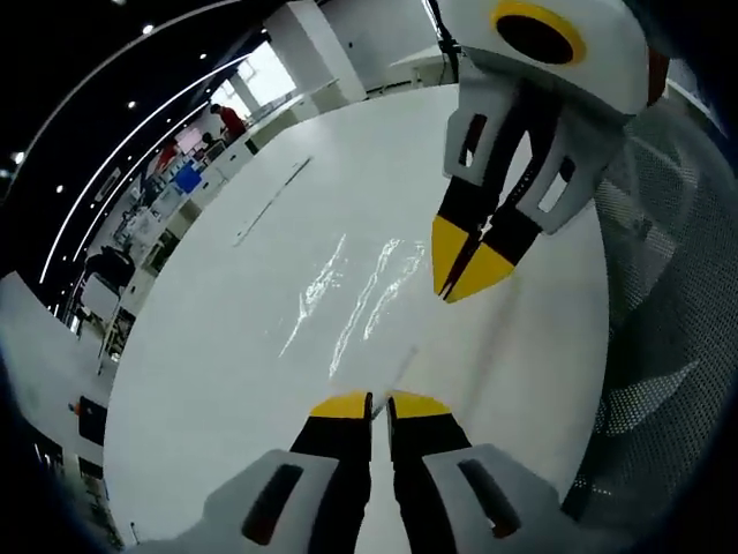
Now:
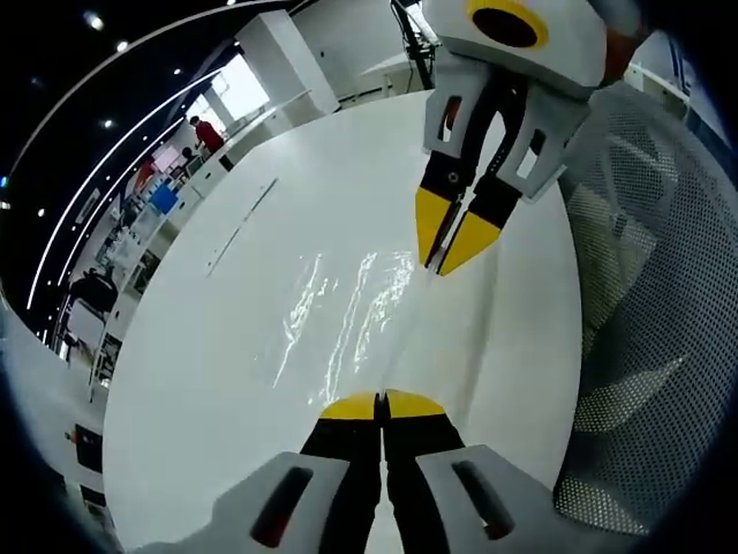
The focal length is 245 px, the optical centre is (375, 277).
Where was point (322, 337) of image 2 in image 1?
[338, 317]
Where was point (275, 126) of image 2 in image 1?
[301, 112]
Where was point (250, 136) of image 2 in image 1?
[277, 121]
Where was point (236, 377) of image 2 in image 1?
[248, 353]
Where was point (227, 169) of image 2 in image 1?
[253, 152]
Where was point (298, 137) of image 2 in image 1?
[325, 124]
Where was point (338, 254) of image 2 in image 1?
[360, 238]
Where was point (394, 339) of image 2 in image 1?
[409, 324]
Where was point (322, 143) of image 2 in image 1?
[349, 131]
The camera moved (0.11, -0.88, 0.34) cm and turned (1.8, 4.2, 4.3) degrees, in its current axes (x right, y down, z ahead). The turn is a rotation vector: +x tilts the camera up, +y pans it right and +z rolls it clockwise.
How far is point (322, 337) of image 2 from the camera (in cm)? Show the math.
In image 1: (338, 317)
Lens distortion: small
Without the rotation = (338, 317) rotated by (-1.8, -4.2, -4.3) degrees = (323, 329)
Shift in y = 329 - 337 = -8 px, too small to triangulate
Depth ~ 24.3 cm
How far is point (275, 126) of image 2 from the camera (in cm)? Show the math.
In image 1: (301, 112)
Lens distortion: too large to triangulate
Depth ~ 262.0 cm
